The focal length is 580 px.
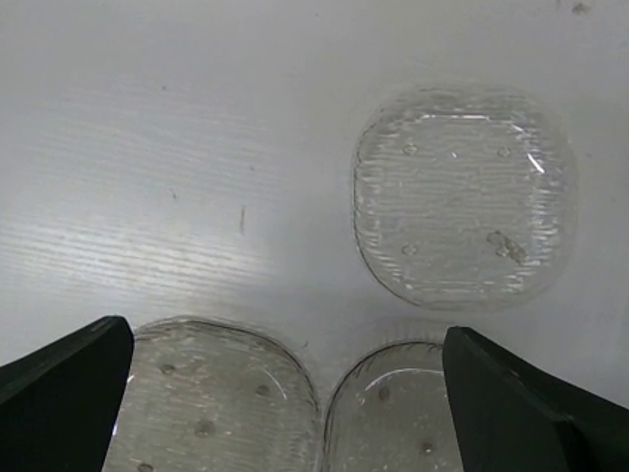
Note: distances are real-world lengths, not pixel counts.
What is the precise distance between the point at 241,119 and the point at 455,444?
25.3 cm

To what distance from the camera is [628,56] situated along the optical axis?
394mm

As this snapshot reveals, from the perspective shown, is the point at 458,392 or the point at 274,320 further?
the point at 274,320

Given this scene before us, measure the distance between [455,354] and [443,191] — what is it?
25.4cm

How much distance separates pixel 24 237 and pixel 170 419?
149mm

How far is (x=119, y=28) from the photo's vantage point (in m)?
0.376

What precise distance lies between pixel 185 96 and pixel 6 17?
12.4 centimetres

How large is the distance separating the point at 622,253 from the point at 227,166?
0.875 ft

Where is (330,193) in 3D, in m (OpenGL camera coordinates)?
(0.010, 0.027, -0.378)

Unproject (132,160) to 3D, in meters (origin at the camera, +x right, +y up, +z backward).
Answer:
(-0.116, 0.048, -0.372)

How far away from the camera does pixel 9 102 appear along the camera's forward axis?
370 mm

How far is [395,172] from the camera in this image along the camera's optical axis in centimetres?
38.1

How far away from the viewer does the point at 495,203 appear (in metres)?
0.384

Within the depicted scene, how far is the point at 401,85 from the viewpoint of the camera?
385 millimetres

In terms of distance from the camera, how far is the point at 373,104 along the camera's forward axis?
383 millimetres

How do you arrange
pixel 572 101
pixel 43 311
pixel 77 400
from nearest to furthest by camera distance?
1. pixel 77 400
2. pixel 43 311
3. pixel 572 101

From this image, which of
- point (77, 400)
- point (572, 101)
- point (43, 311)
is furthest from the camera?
point (572, 101)

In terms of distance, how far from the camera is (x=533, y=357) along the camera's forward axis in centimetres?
37.9

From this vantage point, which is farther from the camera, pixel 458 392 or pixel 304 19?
pixel 304 19

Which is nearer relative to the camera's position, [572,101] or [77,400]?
[77,400]

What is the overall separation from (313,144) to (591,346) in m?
0.227

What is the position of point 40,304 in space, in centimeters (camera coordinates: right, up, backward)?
(-17.4, -4.3, -36.4)

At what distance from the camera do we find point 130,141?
0.373 metres
